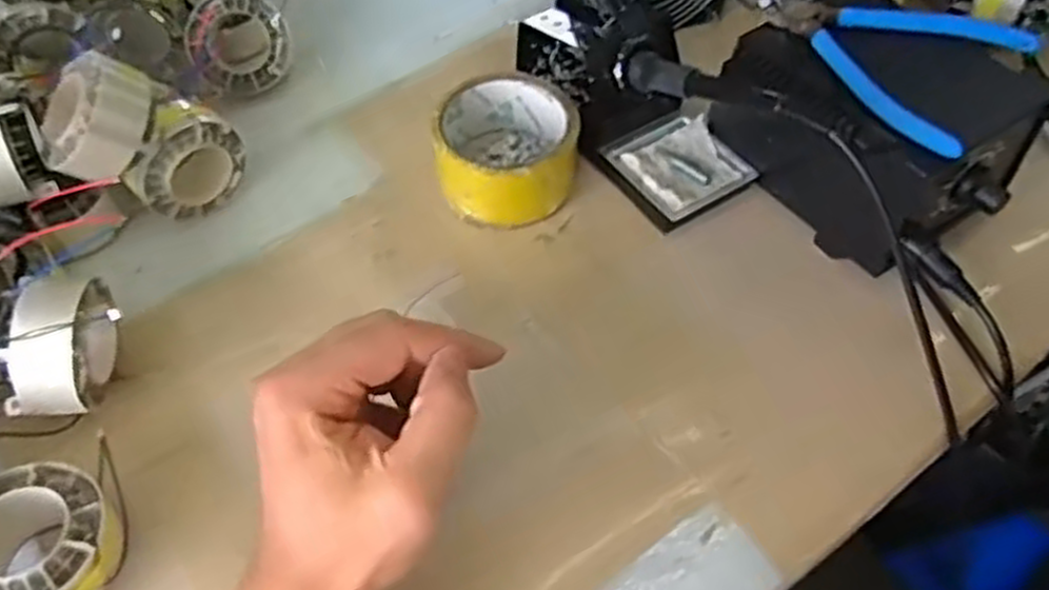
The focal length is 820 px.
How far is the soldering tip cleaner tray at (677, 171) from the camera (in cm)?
50.6
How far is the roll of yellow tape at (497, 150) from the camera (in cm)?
50.3
